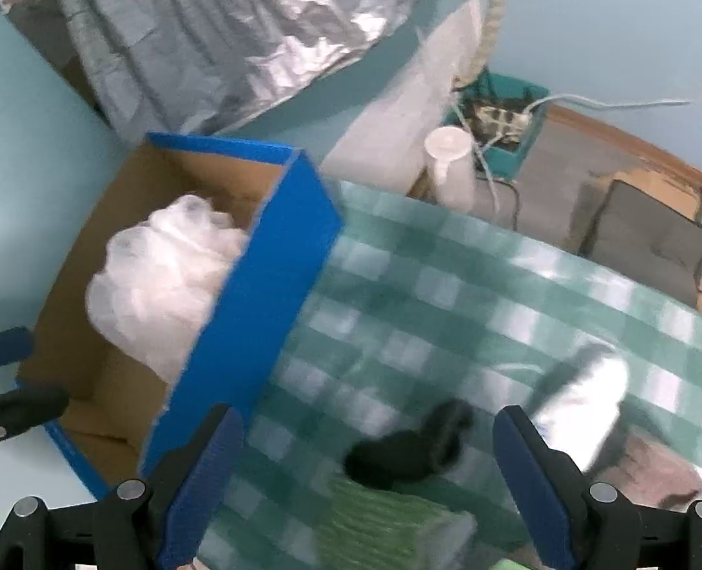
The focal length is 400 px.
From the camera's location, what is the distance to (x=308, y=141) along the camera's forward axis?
0.733 metres

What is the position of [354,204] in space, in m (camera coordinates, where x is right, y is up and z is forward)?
(0.003, 0.078, 0.378)

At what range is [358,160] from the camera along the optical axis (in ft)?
2.935

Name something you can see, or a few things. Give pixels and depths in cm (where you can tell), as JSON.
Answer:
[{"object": "white mesh puff", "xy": [164, 285]}, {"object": "blue-edged box", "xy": [280, 278], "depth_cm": 30.4}, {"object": "black sock", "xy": [409, 452], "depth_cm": 23.8}, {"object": "checked cloth", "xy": [448, 304], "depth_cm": 31.3}]

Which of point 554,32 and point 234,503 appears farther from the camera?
point 554,32

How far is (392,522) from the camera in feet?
0.708

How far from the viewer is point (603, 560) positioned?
1.84 inches

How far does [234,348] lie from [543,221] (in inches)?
40.59

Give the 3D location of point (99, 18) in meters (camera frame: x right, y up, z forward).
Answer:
(-0.284, 0.303, 0.302)

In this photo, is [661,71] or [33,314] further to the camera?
[661,71]

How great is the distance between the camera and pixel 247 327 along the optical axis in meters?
0.280

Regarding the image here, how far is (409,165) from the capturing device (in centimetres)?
110.0

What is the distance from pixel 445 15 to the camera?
2.883ft

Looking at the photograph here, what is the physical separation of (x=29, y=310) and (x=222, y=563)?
397 mm

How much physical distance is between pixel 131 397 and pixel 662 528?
441 millimetres

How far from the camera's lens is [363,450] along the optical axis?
0.859ft

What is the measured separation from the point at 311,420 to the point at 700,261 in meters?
0.885

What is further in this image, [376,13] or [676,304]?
[376,13]
